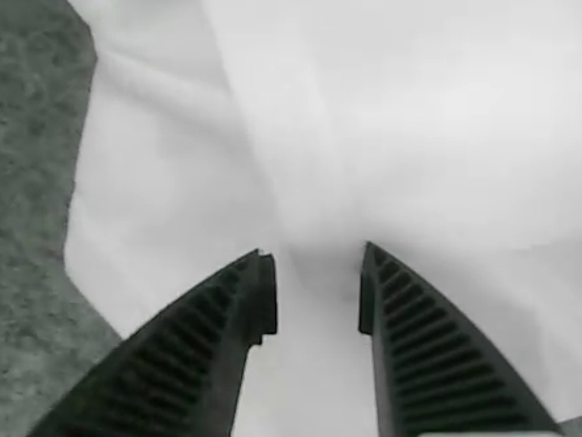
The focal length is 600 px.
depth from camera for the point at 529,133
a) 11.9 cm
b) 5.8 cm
a) 11.9 cm
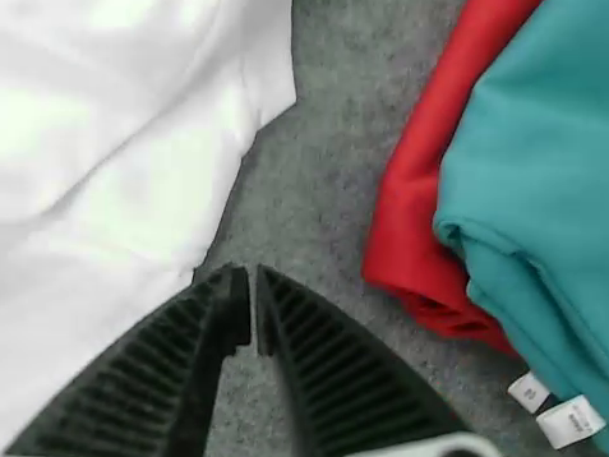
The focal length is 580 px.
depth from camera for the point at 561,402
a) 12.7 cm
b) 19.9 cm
b) 19.9 cm
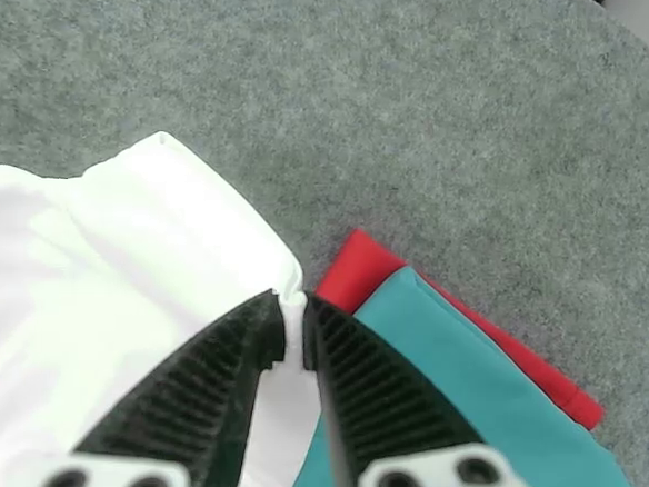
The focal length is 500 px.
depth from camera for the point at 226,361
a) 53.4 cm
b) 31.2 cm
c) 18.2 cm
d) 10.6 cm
d) 10.6 cm
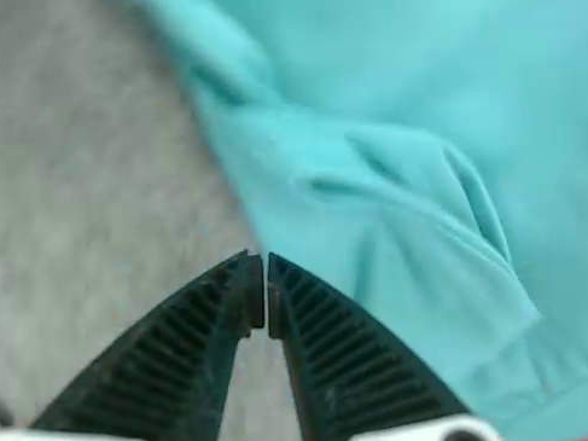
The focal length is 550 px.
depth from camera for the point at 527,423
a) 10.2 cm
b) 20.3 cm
b) 20.3 cm
